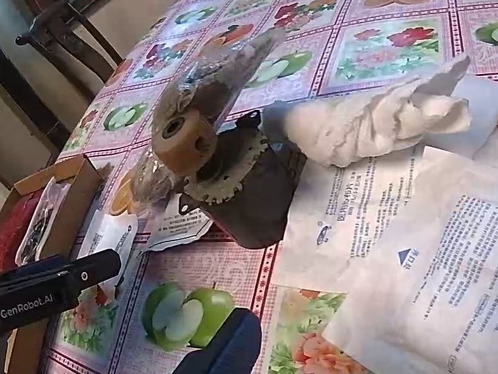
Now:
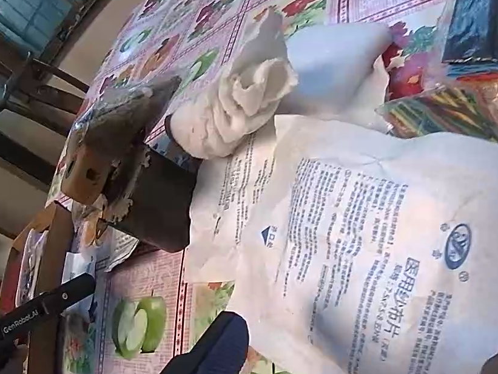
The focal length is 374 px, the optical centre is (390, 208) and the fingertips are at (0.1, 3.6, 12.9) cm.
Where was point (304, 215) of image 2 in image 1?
[470, 247]
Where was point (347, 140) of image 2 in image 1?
out of view
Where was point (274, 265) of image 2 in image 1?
[411, 286]
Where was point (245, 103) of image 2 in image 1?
[408, 126]
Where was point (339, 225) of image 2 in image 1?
out of view
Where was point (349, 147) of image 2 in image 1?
out of view
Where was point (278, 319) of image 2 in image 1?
[405, 338]
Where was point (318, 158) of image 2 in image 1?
[489, 199]
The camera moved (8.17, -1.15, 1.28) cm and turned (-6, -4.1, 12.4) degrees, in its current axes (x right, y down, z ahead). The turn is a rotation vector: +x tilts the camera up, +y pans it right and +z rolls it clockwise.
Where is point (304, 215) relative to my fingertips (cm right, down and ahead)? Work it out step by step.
Match in image 1: (470, 247)
Lens distortion: small
Without the rotation = (470, 247) rotated by (6, 4.1, -12.4) degrees = (500, 187)
Disparity in x = 500 - 304 = 196 px
Pixels from centre = 500 - 390 = 110 px
Depth = (focal length * move right - pixels from centre * move ahead) / disparity = (374 * 8.17 - 110 * 1.28) / 196 = (3055.58 - 140.8) / 196 = 2914.78 / 196 = 14.9 cm
Right of the camera = (x - centre x) * depth / focal length = (304 - 390) * 14.9 / 374 = -3.4 cm
Down from the camera = (y - centre y) * depth / focal length = (215 - 208) * 14.9 / 374 = 0.3 cm
From the fingertips = (right, down, depth) - fingertips = (-3.4, 0.3, 14.9) - (0.1, 3.6, 12.9) = (-3.5, -3.3, 2.0) cm
Would the fingertips close on that exact spot? no
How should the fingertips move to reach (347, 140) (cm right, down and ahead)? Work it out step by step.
Match in image 1: out of view, so can't triangulate
Estimated depth: about 14.7 cm
Right of the camera = (x - centre x) * depth / focal length = (347 - 390) * 14.7 / 374 = -1.7 cm
Down from the camera = (y - centre y) * depth / focal length = (140 - 208) * 14.7 / 374 = -2.7 cm
From the fingertips = (right, down, depth) - fingertips = (-1.7, -2.7, 14.7) - (0.1, 3.6, 12.9) = (-1.8, -6.3, 1.8) cm
Would the fingertips close on that exact spot? no
